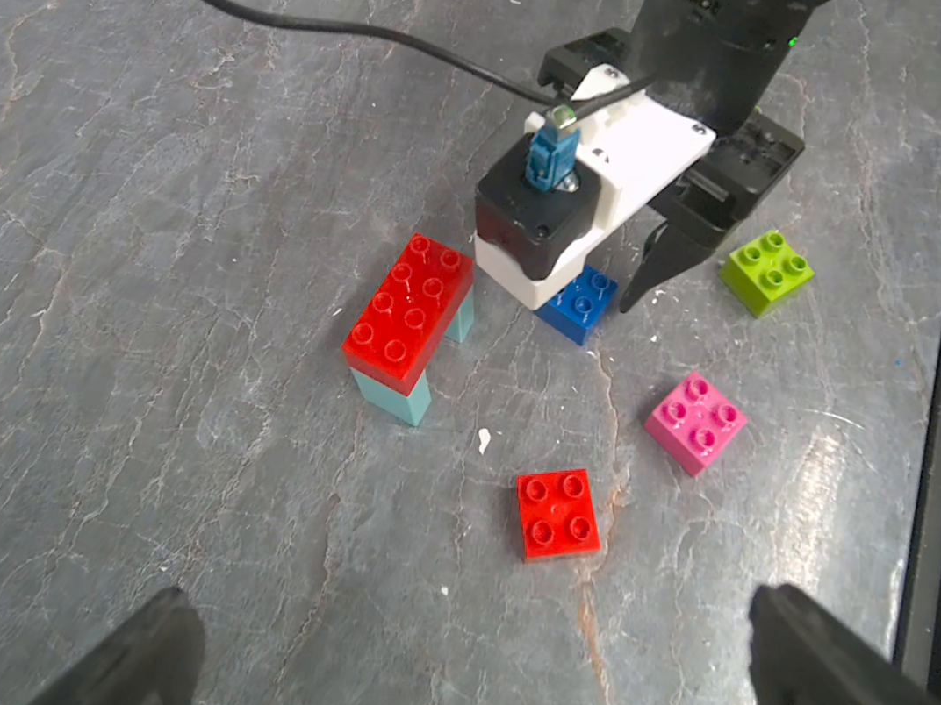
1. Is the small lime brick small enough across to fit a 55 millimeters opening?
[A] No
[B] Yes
[B]
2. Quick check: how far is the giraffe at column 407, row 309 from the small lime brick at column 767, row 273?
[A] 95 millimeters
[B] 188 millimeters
[B]
